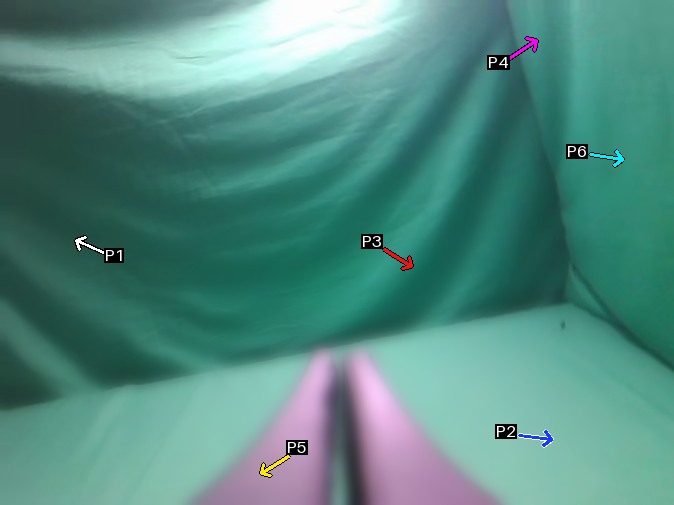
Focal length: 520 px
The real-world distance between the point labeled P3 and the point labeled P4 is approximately 33 centimeters.
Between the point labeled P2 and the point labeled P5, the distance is 46 centimeters.
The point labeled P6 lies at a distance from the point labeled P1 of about 72 centimeters.
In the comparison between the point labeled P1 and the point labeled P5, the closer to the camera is the point labeled P5.
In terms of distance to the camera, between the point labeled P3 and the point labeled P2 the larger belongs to the point labeled P3.
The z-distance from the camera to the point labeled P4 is 62 centimeters.
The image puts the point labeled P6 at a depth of 51 centimeters.
